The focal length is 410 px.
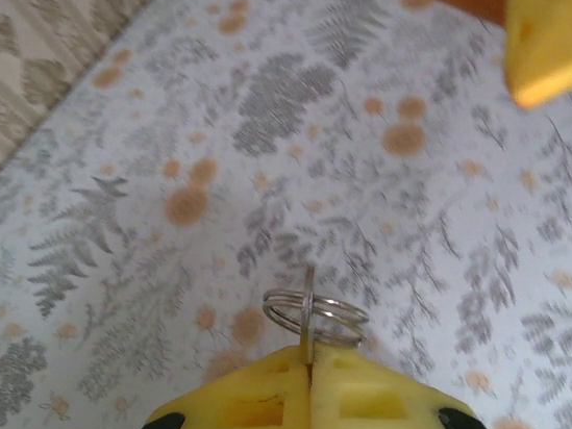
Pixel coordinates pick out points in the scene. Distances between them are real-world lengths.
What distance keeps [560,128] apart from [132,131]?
1.458 feet

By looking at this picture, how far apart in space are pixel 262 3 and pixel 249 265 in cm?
38.8

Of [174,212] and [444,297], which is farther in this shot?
[174,212]

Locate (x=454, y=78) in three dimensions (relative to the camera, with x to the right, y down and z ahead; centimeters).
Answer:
(17.2, -13.8, 40.5)

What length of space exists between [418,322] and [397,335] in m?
0.019

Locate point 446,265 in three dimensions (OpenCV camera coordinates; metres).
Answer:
(0.126, 0.040, 0.312)

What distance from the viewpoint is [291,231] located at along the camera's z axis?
36.2 cm

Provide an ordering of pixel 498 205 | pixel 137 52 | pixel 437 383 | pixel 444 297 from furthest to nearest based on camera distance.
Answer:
1. pixel 137 52
2. pixel 498 205
3. pixel 444 297
4. pixel 437 383

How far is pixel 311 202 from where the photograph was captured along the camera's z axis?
0.373 metres

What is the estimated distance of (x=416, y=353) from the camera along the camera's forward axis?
28.6 centimetres

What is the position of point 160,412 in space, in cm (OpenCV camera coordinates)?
(-2.0, 3.2, 6.5)

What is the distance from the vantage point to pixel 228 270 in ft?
1.175

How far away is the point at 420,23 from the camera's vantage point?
1.506 feet

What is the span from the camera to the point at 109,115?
51.0 cm

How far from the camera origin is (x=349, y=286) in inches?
12.72

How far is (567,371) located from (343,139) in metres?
0.263

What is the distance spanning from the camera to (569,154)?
1.092ft

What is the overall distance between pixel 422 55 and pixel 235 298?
0.320 metres

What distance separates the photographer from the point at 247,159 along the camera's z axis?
0.418 metres

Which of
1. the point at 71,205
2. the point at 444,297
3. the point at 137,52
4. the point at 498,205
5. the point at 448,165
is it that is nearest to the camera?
the point at 444,297

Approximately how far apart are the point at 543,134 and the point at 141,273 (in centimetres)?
38.4

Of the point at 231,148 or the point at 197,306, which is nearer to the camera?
the point at 197,306

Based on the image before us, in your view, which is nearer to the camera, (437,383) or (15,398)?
(437,383)
